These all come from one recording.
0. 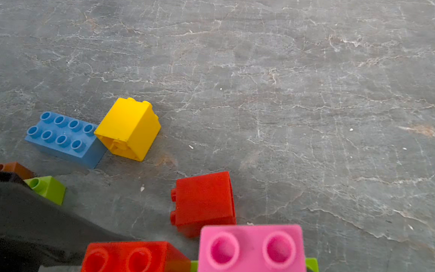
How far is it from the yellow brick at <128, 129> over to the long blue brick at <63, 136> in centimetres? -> 6.3
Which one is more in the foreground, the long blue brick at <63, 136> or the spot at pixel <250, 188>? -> spot at pixel <250, 188>
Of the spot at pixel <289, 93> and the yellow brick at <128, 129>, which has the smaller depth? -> yellow brick at <128, 129>
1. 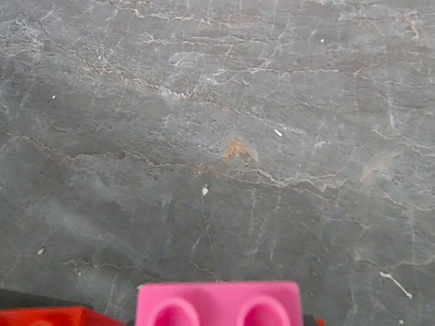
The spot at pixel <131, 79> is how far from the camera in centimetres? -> 25.2
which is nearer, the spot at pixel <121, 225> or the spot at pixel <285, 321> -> spot at pixel <285, 321>
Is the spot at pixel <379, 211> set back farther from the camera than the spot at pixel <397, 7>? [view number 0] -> Nope
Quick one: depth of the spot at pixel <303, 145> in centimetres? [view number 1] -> 21.7
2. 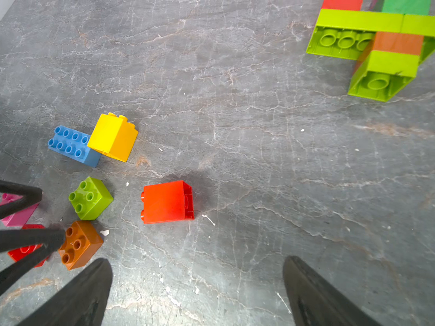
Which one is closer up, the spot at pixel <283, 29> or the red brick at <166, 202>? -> red brick at <166, 202>
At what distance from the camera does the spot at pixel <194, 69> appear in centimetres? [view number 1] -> 24.9
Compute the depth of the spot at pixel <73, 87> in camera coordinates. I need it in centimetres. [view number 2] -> 25.5
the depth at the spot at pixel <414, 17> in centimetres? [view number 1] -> 24.4
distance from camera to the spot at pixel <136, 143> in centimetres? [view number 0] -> 22.7
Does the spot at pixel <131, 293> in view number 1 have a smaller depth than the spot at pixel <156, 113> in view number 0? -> Yep
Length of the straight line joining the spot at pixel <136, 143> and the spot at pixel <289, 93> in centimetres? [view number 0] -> 15.4
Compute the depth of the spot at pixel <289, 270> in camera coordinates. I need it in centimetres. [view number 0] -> 6.8
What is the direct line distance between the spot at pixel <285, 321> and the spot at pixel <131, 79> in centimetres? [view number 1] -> 21.0
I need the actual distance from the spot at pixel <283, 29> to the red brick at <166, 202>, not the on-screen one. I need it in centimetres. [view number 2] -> 22.9
